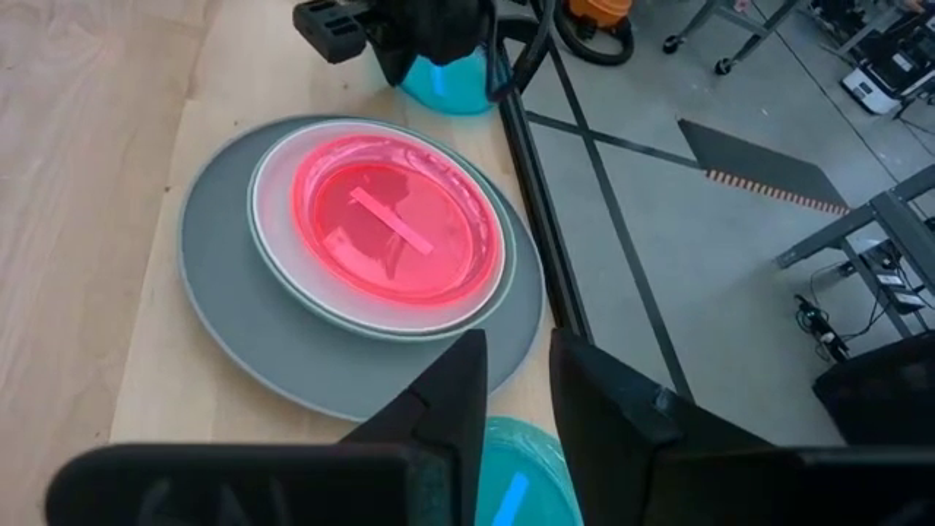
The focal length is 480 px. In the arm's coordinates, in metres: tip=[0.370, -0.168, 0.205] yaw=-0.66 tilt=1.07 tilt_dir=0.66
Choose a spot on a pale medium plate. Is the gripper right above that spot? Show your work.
Pale medium plate: pixel (269, 184)
Spot straight below the gripper: (332, 508)
Offset right in the image ≈ -0.082 m
Offset up in the image ≈ 0.179 m
Image right, in the arm's axes = (cos(yaw), sin(yaw)) = (cos(-0.66), sin(-0.66)) = (0.790, -0.613)
Image up, in the arm's axes = (-sin(yaw), cos(yaw)) = (0.613, 0.790)
Move = offset right × image right + offset up × image up = -0.082 × (0.790, -0.613) + 0.179 × (0.613, 0.790) = (0.045, 0.192) m
Goal = tip + move = (0.370, -0.168) + (0.045, 0.192) = (0.415, 0.024) m
Distance to move = √(0.045² + 0.192²) = 0.197 m
Lined up (within 0.02 m)? 0.197 ≥ 0.02, so no
